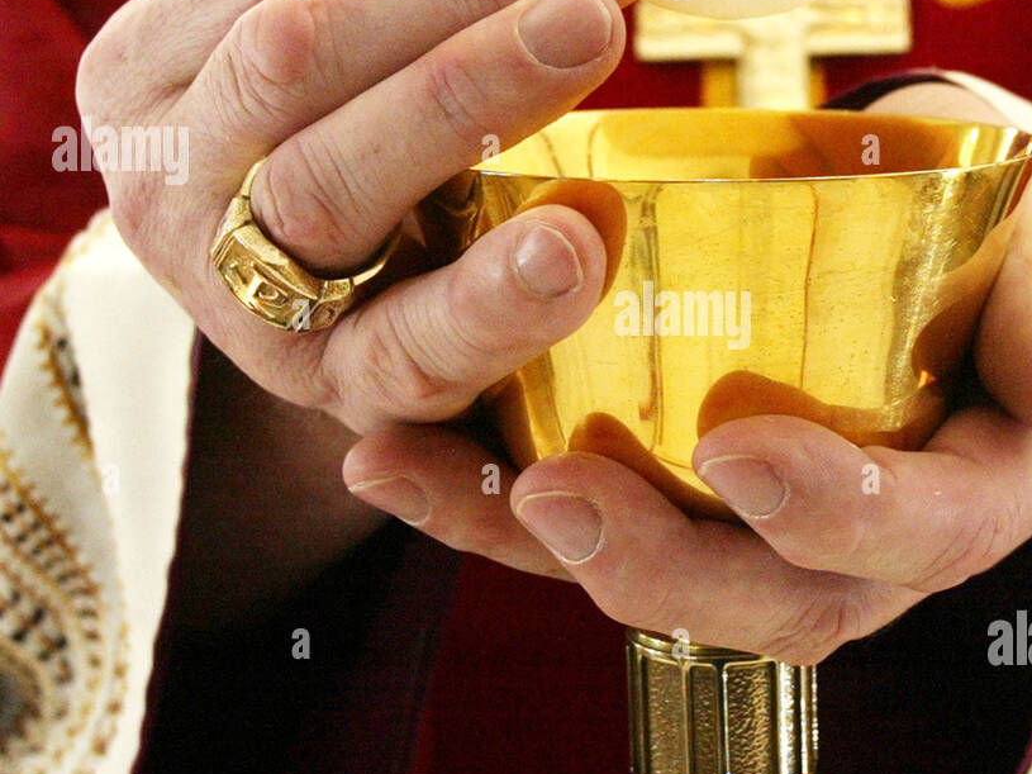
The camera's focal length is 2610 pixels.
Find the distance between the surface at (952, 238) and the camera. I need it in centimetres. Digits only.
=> 44.0
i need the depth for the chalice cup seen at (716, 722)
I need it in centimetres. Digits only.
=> 47.2
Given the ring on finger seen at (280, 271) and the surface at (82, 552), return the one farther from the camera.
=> surface at (82, 552)
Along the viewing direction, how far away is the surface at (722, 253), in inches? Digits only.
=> 16.5
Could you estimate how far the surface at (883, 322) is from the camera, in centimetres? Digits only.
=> 44.0
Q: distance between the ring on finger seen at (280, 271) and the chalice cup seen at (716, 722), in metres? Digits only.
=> 0.113
